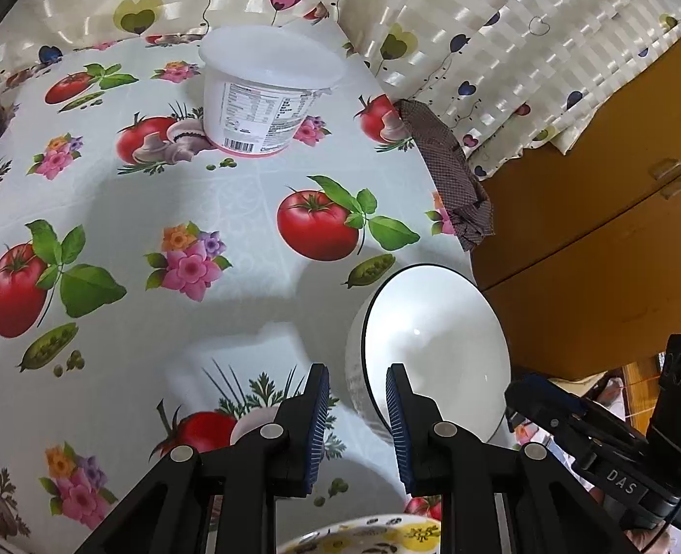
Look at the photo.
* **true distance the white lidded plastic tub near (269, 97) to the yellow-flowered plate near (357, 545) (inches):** 11.8
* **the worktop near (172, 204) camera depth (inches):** 7.4
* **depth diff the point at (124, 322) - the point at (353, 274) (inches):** -3.3
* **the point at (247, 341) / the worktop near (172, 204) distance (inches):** 4.5
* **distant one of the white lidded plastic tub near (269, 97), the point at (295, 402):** white lidded plastic tub near (269, 97)
